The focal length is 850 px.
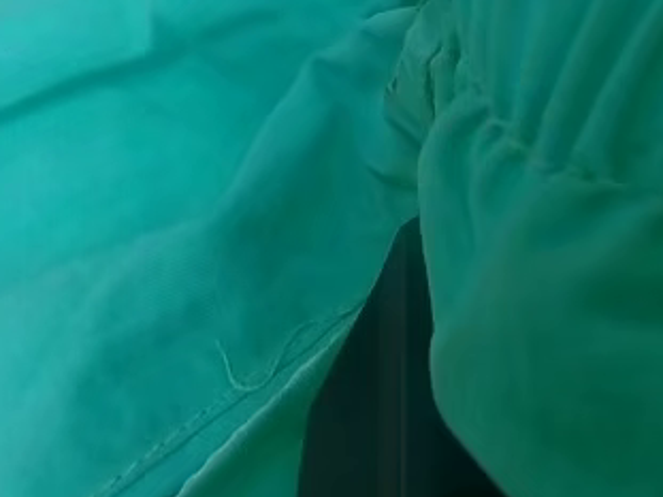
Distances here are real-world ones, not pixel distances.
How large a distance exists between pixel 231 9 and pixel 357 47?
0.083ft

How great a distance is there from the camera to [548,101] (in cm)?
6.0

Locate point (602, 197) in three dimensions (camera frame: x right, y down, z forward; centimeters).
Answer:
(1.9, -0.4, 5.8)

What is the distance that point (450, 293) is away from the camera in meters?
0.07

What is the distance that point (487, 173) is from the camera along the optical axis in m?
0.06

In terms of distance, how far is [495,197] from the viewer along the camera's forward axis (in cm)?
6.3

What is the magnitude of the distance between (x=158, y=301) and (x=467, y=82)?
0.06 metres

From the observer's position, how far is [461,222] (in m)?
0.07

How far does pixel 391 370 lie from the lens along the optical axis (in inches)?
2.61

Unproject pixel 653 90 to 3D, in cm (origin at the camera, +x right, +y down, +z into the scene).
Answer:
(2.2, -1.1, 5.6)

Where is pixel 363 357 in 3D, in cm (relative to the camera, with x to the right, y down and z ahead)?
(0.3, 0.9, 6.9)

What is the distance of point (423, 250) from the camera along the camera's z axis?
0.07m

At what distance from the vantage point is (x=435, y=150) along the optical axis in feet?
0.22

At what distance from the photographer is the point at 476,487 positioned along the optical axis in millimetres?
63
